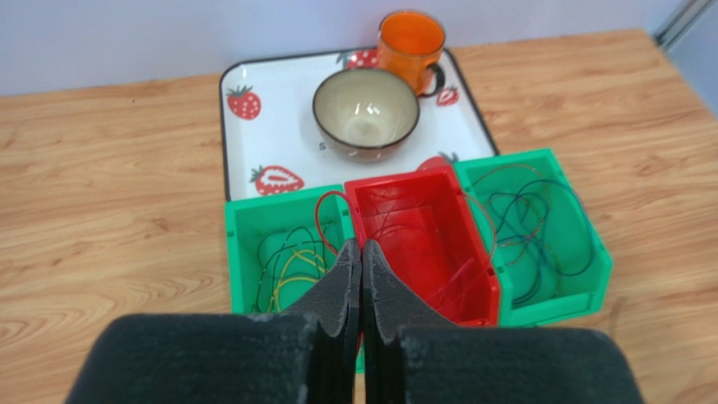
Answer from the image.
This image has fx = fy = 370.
Q1. Compare the depth of the bowl located at x=367, y=113 and the red bin located at x=404, y=182. Which is farther?
A1. The bowl.

Q2. What depth does the camera see the orange mug located at x=410, y=42 at? A rough figure will do.
A2. 0.51 metres.

Q3. Could you estimate how far the strawberry-print tray located at x=236, y=127 is from the camera? A rough figure will do.
A3. 0.49 metres.

Q4. How long would a straight line from the strawberry-print tray located at x=236, y=127 to the bowl located at x=367, y=113 be? A rough figure will do.
A4. 0.18 metres.

Q5. Let me know the depth of pixel x=501, y=186. A rough figure will do.
A5. 0.45 metres.

Q6. Find the distance between pixel x=631, y=119 and the camera. A rough figure will do.
A6. 0.55 metres.

Q7. Need the closer of pixel x=568, y=125 and pixel x=110, y=268 to the camera.
A7. Pixel x=110, y=268.

Q8. what depth is pixel x=488, y=178 at
A rough figure will do.
A8. 0.43 metres.

